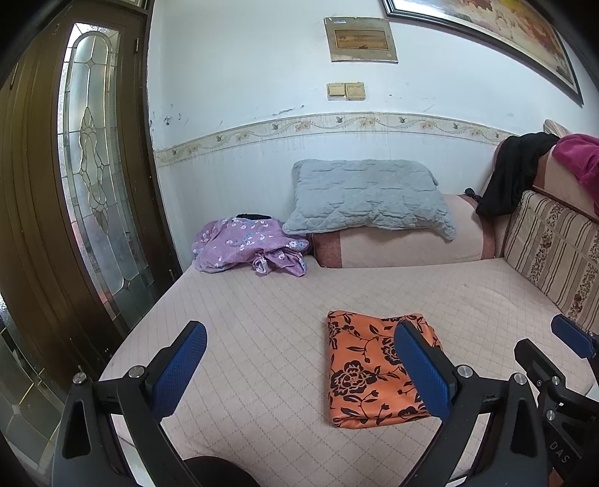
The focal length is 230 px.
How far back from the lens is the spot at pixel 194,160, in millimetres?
1035 mm, roughly.
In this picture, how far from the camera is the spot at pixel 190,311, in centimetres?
It's about 62.5 cm away.
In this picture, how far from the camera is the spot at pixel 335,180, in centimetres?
About 81.4 cm from the camera.
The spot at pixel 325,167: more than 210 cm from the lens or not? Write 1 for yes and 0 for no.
0
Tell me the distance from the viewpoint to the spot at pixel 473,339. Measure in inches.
The camera is 16.2 in from the spot at pixel 473,339.
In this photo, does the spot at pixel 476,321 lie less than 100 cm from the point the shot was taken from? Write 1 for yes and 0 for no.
1
